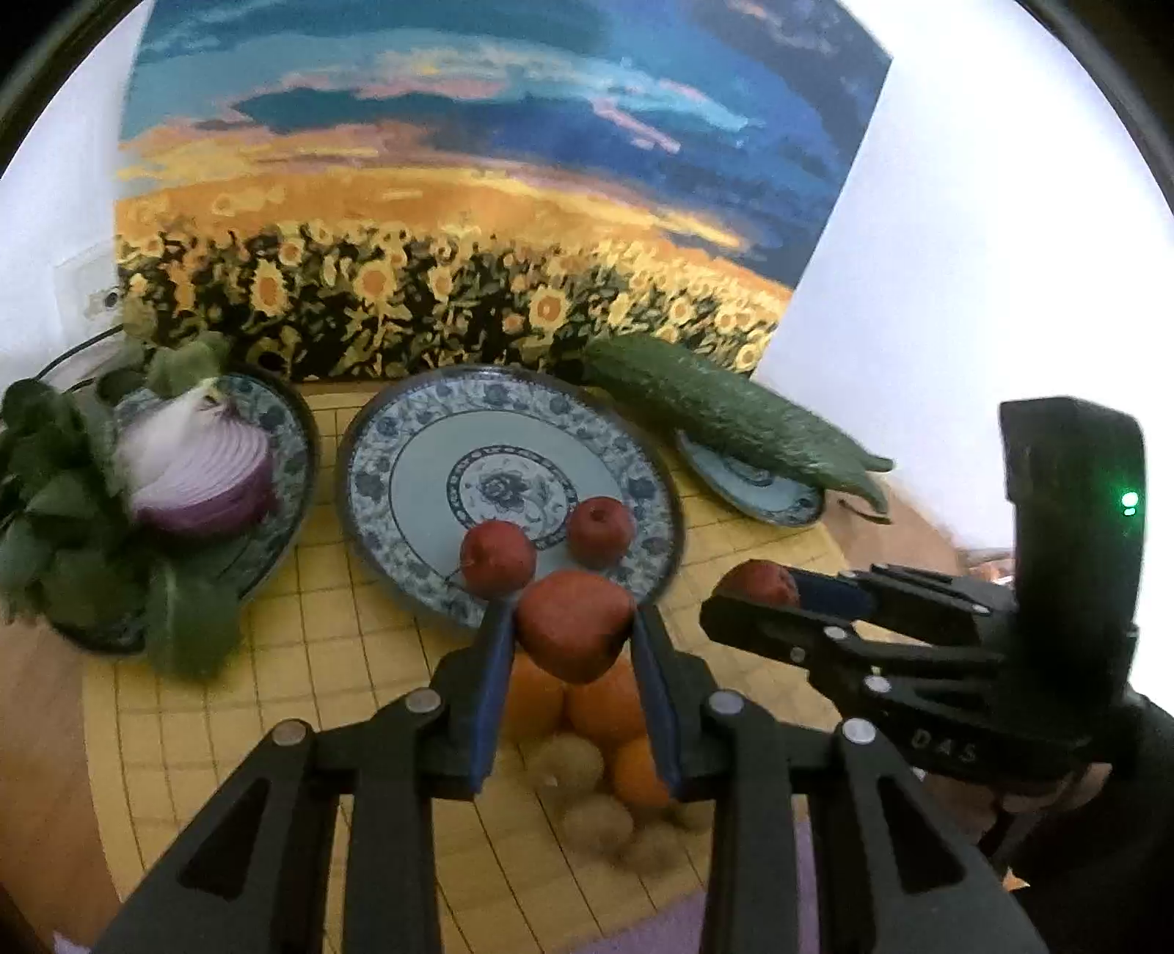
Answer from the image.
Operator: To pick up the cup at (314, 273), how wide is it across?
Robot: Cup not found
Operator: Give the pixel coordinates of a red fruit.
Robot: (577, 624)
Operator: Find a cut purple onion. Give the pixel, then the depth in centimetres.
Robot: (199, 478), 11.9 cm
